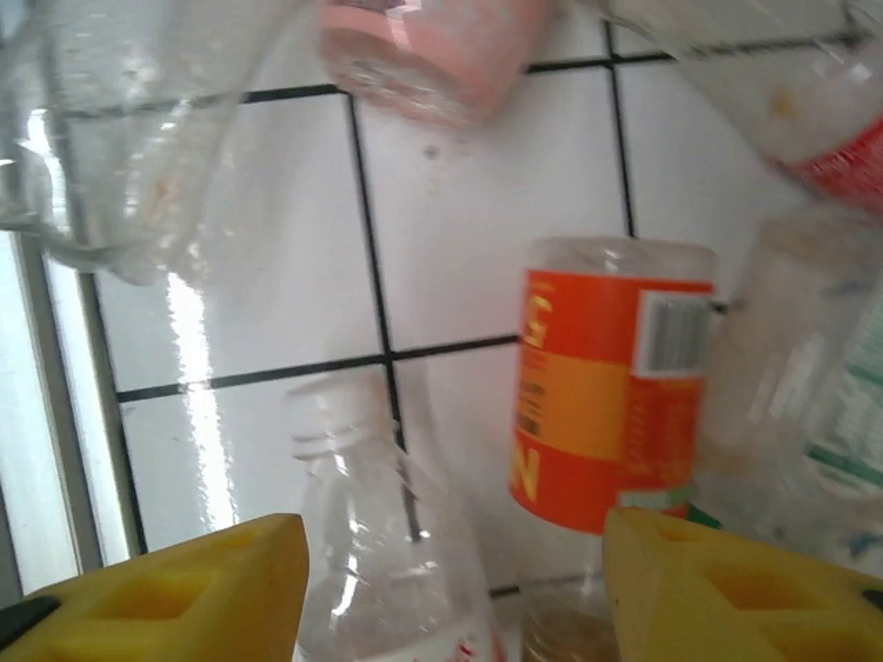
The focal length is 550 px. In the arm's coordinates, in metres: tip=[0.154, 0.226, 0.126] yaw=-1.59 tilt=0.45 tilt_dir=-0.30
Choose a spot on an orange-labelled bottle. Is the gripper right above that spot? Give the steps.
Orange-labelled bottle: pixel (607, 400)
Where the gripper would land: (410, 418)
Error right in the image ≈ 0.053 m
Error up in the image ≈ 0.013 m
Image right, in the arm's axes = (cos(yaw), sin(yaw)) = (cos(-1.59), sin(-1.59)) = (-0.019, -1.000)
Image up, in the arm's axes = (-sin(yaw), cos(yaw)) = (1.000, -0.019)
Move = error right × image right + error up × image up = 0.053 × (-0.019, -1.000) + 0.013 × (1.000, -0.019) = (0.012, -0.053) m
Goal = tip + move = (0.154, 0.226) + (0.012, -0.053) = (0.166, 0.173) m
Distance to move = √(0.012² + (-0.053)²) = 0.054 m
Lined up (within 0.02 m)? 0.054 ≥ 0.02, so no
